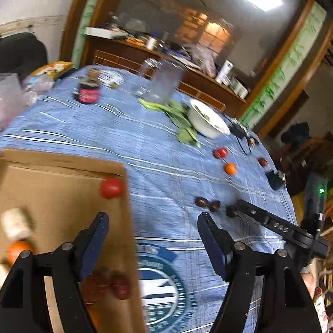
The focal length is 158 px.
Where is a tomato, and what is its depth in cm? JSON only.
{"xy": [112, 188], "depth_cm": 20.7}
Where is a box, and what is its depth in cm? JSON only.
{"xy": [51, 205], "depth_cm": 17.7}
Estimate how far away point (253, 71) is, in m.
0.79
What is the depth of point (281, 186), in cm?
43.0
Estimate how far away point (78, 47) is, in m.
0.91
